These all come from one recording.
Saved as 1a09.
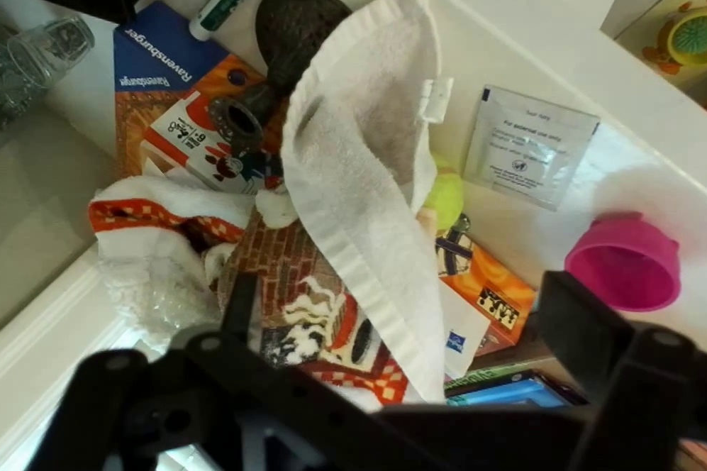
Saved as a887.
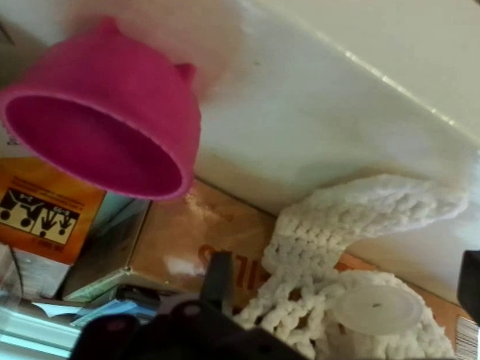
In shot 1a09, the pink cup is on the right.
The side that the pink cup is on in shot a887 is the left.
